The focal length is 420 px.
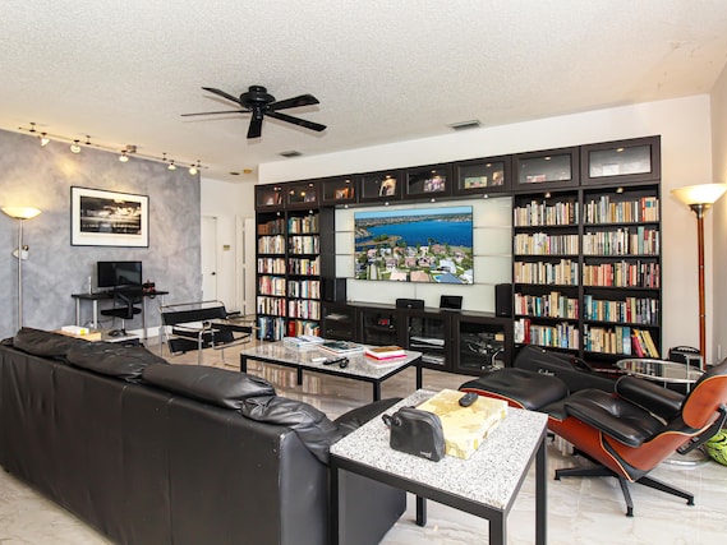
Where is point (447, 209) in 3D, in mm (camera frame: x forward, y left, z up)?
(5004, -992, 742)

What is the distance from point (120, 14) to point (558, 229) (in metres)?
4.17

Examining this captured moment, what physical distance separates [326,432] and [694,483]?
2.40m

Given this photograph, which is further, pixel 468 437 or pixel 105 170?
pixel 105 170

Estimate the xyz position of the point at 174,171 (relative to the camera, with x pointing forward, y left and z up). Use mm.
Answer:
(6711, 3096, 1649)

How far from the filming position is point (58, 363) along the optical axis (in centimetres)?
199

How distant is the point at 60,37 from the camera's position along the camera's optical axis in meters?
2.74

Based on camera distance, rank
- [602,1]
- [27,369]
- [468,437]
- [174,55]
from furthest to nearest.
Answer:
[174,55] → [602,1] → [27,369] → [468,437]

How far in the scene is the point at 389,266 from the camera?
5421 mm

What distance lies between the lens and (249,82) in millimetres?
3490

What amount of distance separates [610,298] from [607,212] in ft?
2.80

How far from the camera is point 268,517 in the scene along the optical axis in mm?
1290

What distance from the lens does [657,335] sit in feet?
12.8

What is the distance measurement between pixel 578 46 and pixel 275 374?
157 inches

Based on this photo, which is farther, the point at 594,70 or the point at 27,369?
the point at 594,70

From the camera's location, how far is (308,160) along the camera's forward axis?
6042 millimetres

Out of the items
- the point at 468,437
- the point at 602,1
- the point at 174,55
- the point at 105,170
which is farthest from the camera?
the point at 105,170

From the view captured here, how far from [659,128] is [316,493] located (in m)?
4.45

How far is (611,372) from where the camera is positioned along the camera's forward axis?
3.83 m

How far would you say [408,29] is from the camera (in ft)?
8.99

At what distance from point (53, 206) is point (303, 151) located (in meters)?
3.36

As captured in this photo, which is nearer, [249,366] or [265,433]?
[265,433]

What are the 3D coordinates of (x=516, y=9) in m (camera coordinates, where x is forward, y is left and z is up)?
(2.54, -0.91, 1.57)
